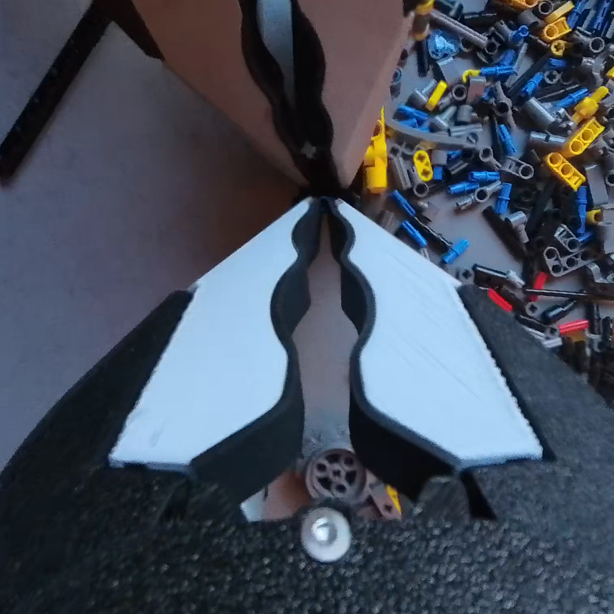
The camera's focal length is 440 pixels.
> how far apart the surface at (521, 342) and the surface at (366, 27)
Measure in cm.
7.8
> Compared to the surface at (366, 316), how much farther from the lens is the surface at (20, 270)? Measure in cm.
12.6
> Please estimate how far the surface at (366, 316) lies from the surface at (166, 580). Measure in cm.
6.2
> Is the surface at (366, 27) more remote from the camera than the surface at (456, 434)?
yes
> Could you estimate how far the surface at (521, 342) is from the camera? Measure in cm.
8.3
